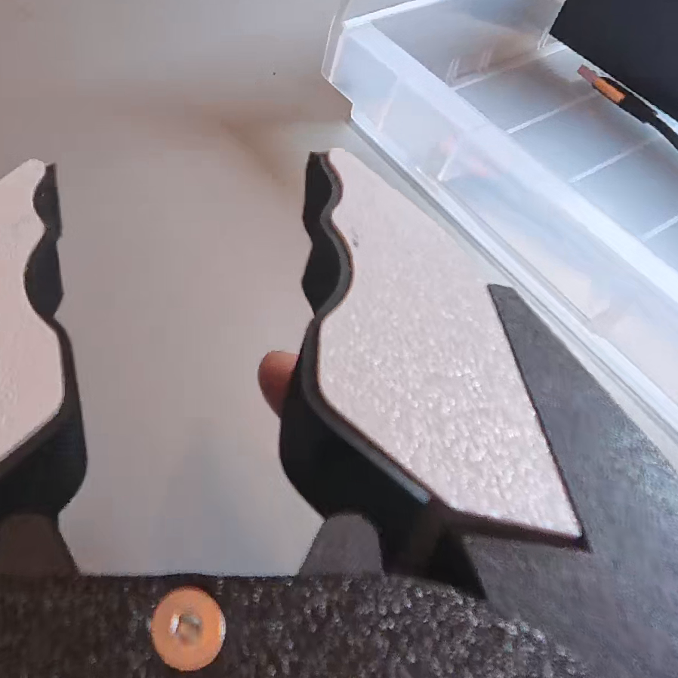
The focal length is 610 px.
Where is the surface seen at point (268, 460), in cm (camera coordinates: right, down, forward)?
(-2.3, 3.4, 19.3)

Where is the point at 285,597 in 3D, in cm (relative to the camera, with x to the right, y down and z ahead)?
(-0.6, 2.1, 5.8)

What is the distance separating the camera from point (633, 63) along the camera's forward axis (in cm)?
31.0

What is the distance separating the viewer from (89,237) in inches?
8.26

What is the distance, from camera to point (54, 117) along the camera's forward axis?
0.232m

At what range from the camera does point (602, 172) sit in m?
0.292

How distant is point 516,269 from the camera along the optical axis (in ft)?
0.822

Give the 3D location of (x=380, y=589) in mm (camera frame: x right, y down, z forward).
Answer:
(2, 20, 60)

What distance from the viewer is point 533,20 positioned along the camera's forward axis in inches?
12.21

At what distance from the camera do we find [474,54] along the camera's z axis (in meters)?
0.298

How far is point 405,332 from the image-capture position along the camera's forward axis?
89mm

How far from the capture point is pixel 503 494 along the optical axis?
75 millimetres
